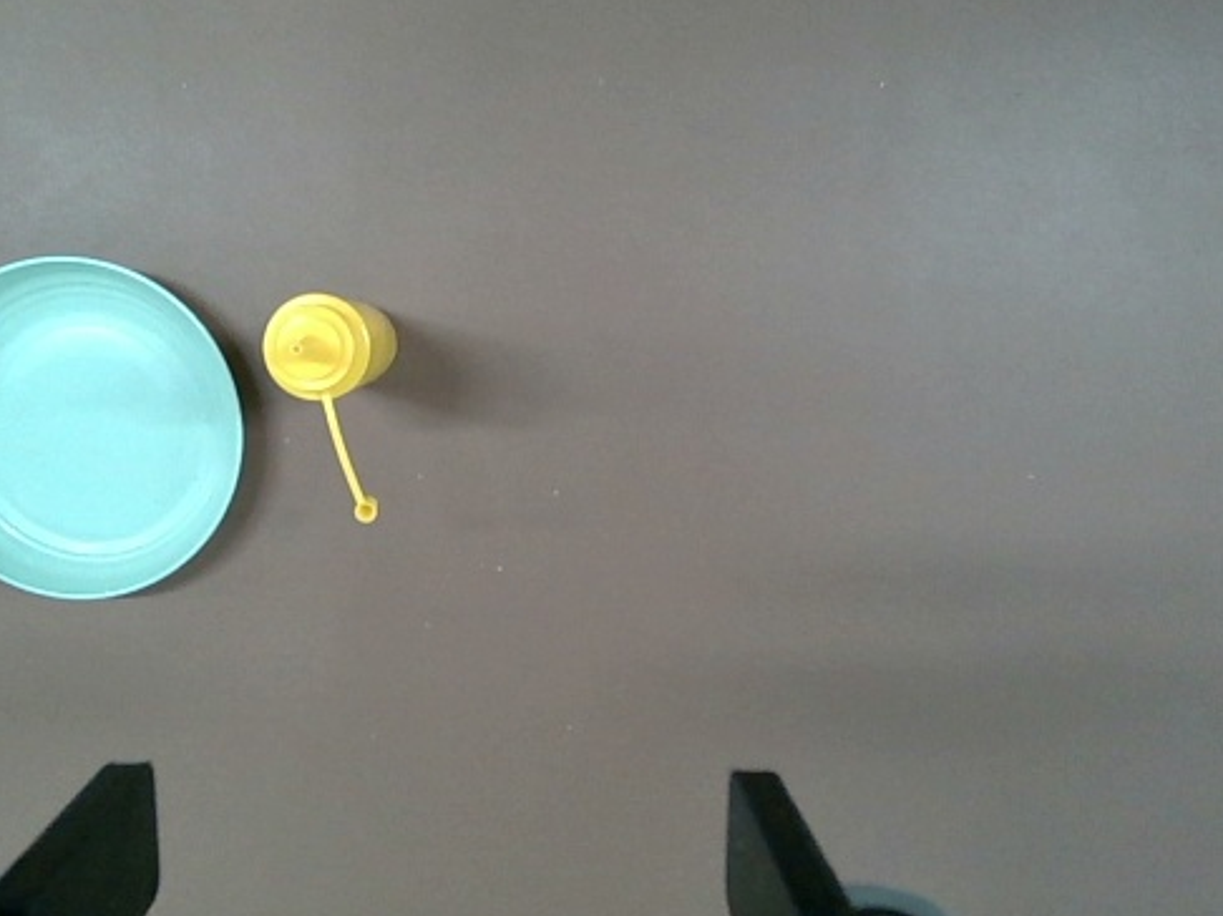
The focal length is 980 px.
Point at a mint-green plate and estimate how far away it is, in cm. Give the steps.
Position in the image: (69, 408)
Endpoints: (71, 257), (71, 597)
Size in pixels = 597 - 257 = 340 px
Actual size ≈ 19.7 cm
Depth = focal length * actual size / size in pixels = 980 * 19.7 / 340 = 56.8 cm
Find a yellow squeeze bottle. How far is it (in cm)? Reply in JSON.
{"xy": [325, 346], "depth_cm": 42.3}
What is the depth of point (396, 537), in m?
0.584
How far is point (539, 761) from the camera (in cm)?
60.1
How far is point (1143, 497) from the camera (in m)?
0.572
